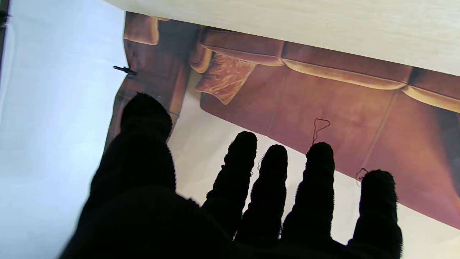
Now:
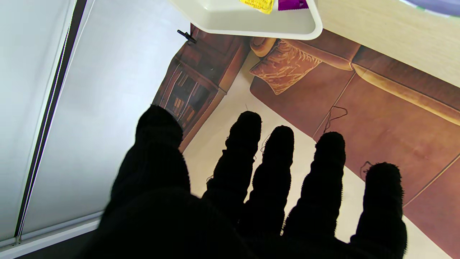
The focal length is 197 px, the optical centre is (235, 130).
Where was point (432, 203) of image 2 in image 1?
[381, 163]
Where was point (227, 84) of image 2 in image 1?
[177, 107]
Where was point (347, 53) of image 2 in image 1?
[275, 51]
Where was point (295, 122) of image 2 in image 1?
[248, 126]
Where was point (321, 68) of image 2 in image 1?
[257, 69]
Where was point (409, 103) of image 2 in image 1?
[335, 81]
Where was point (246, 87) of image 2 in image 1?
[196, 105]
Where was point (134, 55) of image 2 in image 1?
[74, 101]
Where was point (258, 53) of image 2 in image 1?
[199, 70]
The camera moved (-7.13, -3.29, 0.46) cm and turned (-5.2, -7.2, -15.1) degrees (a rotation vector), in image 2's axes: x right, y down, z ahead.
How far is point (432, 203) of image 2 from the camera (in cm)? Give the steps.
Same point in image 1: (381, 163)
Lens distortion: too large to triangulate
Depth by eye ~ 50.0 cm
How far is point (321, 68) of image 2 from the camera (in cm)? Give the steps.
Same point in image 1: (257, 69)
Lens distortion: small
Without the rotation = (257, 69) rotated by (5.2, 7.2, 15.1) degrees = (302, 59)
Parallax in x = 302 - 321 = -19 px
Pixels from centre = 302 - 235 = 67 px
Depth = (focal length * move right - pixels from centre * move ahead) / parallax = (197 * (-7.13) - 67 * 0.46) / (-19) = (-1404.61 - 30.82) / (-19) = -1435.43 / (-19) = 75.5 cm
